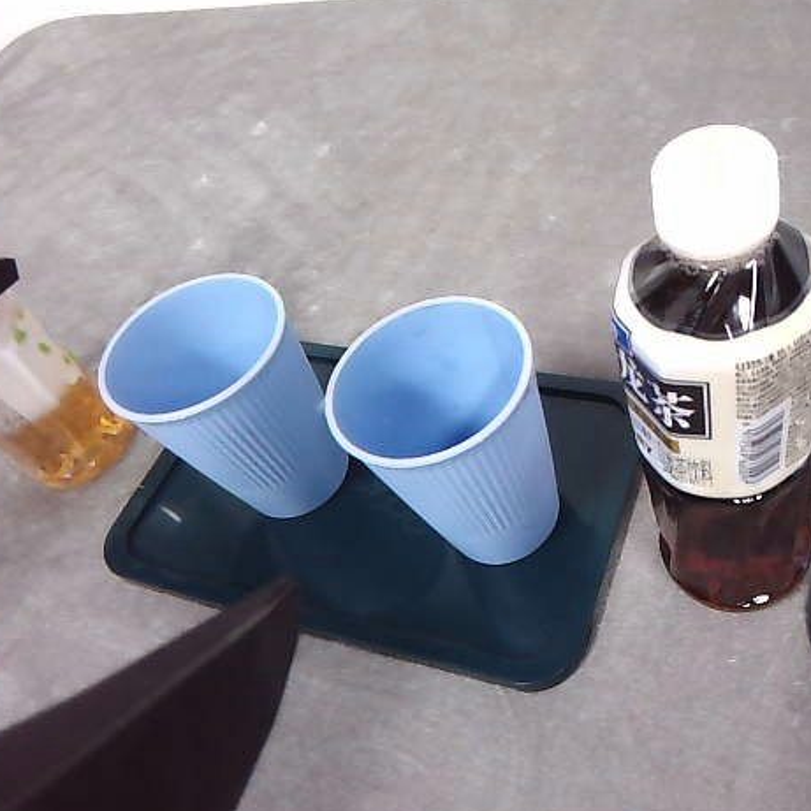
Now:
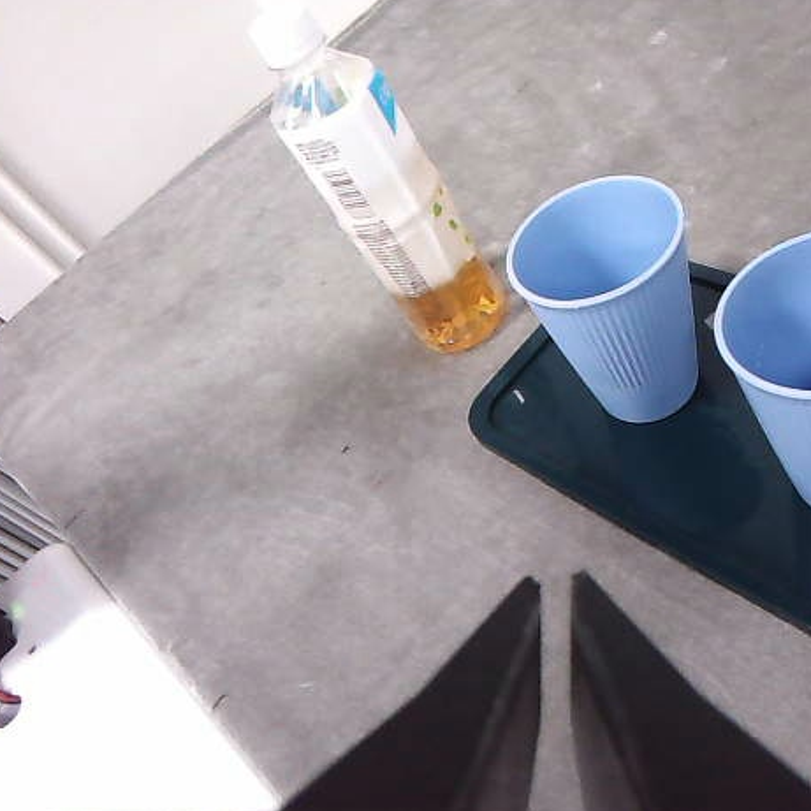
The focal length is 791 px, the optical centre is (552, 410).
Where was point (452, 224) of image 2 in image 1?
[43, 347]
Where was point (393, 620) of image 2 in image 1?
hidden
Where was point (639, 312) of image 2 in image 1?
[256, 409]
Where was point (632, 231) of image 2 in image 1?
[241, 327]
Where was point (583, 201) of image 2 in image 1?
[175, 307]
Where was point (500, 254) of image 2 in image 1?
hidden
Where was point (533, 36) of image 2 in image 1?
[126, 134]
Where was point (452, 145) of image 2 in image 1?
[47, 257]
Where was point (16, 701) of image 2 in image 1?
out of view
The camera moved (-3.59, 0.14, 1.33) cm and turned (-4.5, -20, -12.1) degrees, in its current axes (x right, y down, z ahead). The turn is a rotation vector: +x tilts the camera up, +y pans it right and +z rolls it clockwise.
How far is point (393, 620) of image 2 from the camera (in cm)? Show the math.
In image 1: hidden, so can't triangulate
Depth ≈ 40.9 cm
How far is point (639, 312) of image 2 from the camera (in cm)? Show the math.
In image 1: (256, 409)
Lens distortion: small
With the camera's turn undone = (256, 409) rotated by (4.5, 20, 12.1) degrees = (555, 318)
Shift in x = 555 − 639 = -84 px
Pixels from centre = 555 − 552 = 3 px
Depth = (focal length × move right − pixels from centre × move ahead) / shift = (791 × (-3.59) − 3 × 1.33) / (-84) = (-2839.69 − 3.99) / (-84) = -2843.68 / (-84) = 33.9 cm
